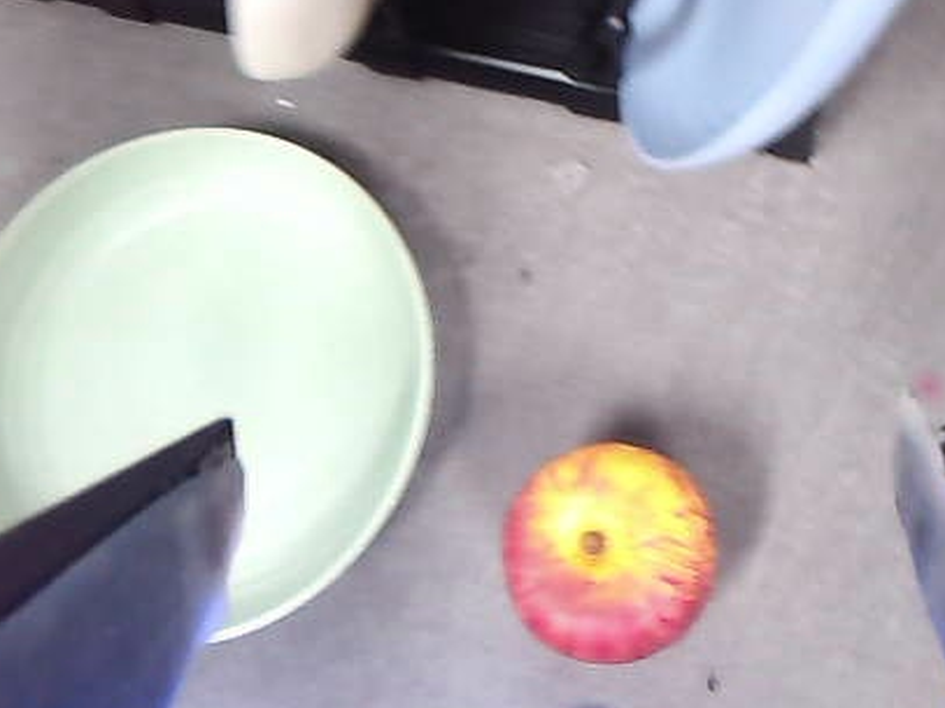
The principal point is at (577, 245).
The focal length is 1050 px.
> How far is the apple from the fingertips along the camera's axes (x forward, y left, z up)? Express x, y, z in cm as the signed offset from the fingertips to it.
[19.9, -1.1, -7.0]
